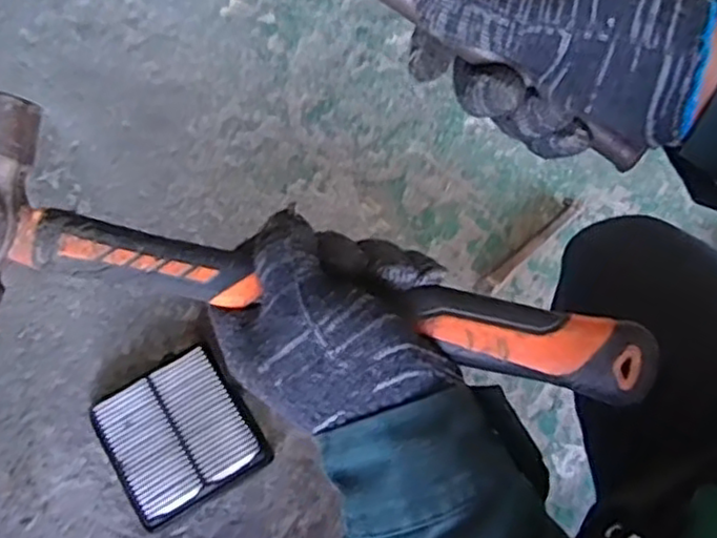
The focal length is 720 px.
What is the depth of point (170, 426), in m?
0.804
